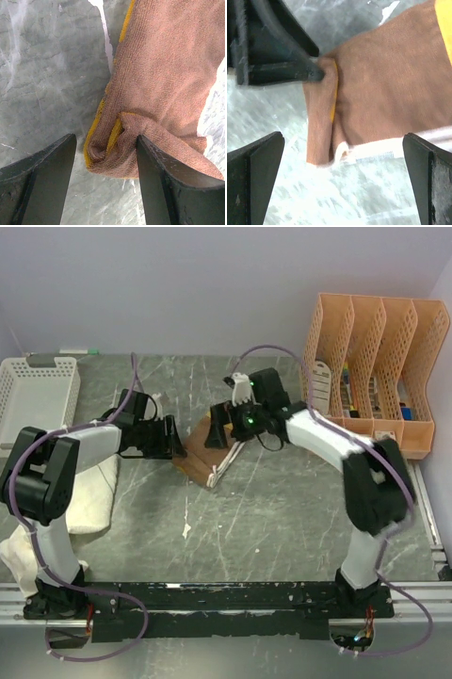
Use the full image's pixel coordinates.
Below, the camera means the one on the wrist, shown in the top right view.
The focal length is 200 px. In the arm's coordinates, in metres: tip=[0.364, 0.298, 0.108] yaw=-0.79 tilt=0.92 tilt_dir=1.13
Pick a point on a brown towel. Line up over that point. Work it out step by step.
Brown towel: pixel (392, 79)
Where the gripper would land: (376, 127)
Offset right in the image ≈ 0.018 m
Offset up in the image ≈ 0.050 m
Image right, in the arm's axes = (cos(yaw), sin(yaw)) = (cos(-0.79), sin(-0.79)) = (0.704, -0.710)
Image up, in the arm's axes = (-sin(yaw), cos(yaw)) = (0.710, 0.704)
Move = offset right × image right + offset up × image up = 0.018 × (0.704, -0.710) + 0.050 × (0.710, 0.704) = (0.048, 0.022) m
New position = tip + move = (0.364, 0.298) + (0.048, 0.022) = (0.412, 0.320) m
Distance to move = √(0.048² + 0.022²) = 0.053 m
Lined up to begin with (within 0.02 m)? 0.053 ≥ 0.02, so no
